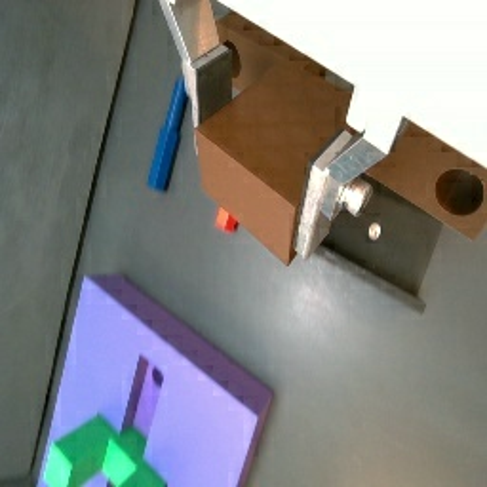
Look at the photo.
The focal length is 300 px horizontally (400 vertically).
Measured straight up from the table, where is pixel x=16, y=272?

5.7 cm

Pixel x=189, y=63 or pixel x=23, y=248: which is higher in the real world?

pixel x=189, y=63

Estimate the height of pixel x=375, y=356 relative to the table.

0.0 cm

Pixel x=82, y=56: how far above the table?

4.0 cm

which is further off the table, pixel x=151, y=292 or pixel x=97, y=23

pixel x=97, y=23

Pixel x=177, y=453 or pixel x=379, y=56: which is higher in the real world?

pixel x=379, y=56

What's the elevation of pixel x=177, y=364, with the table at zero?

5.4 cm

